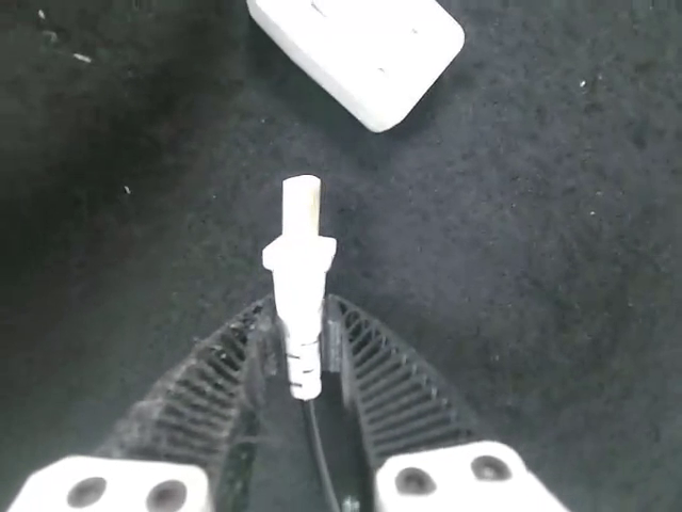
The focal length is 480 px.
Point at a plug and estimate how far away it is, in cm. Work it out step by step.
Location: (301, 280)
Edges: (287, 355), (307, 175)
Apparent size = sqrt((307 - 287)^2 + (355 - 175)^2) = 181 px
Real size ≈ 4.4 cm
Depth = focal length * real size / apparent size = 480 * 4.4 / 181 = 11.7 cm
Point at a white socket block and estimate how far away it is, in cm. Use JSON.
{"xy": [358, 49], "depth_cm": 11.1}
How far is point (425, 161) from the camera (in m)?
0.14
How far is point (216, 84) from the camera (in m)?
0.13
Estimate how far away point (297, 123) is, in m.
0.13
